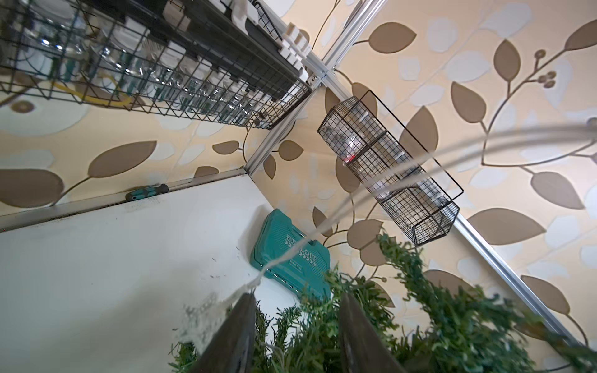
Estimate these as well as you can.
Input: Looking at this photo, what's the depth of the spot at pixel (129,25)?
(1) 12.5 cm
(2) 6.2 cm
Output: 1
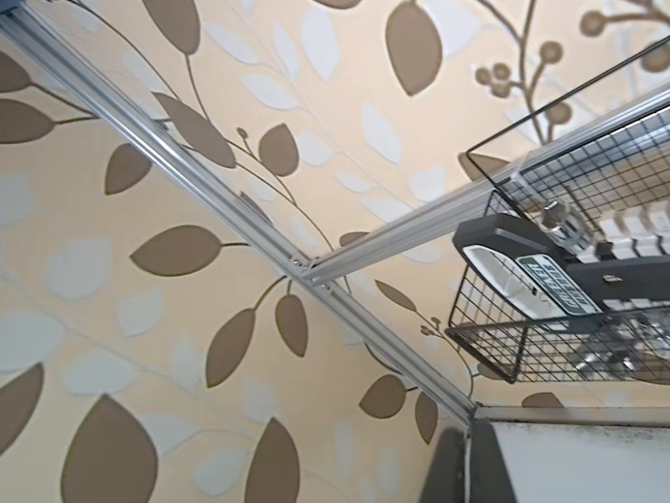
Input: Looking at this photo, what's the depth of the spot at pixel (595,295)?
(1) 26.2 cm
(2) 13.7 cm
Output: 1
